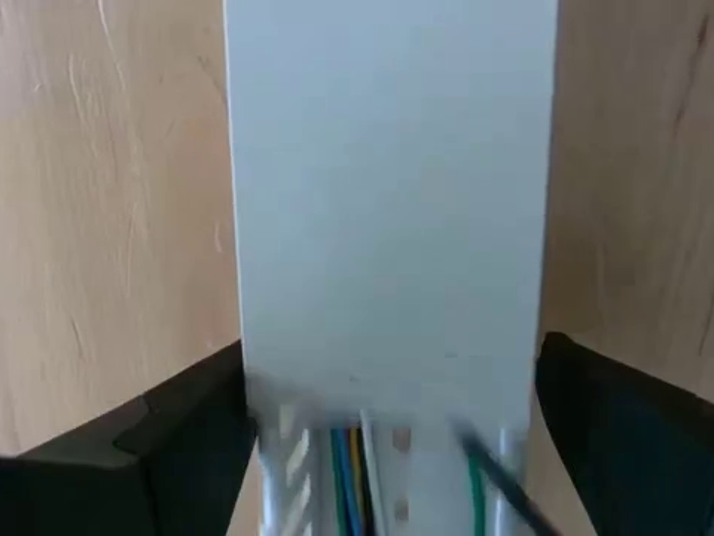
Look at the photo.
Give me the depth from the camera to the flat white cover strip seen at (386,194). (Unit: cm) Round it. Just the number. 8
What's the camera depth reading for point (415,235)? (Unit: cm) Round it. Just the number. 8
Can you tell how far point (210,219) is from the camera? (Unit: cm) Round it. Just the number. 14
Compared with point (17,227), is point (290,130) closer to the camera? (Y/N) Y
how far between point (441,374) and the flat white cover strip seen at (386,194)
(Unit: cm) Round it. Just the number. 3
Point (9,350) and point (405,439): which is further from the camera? point (9,350)
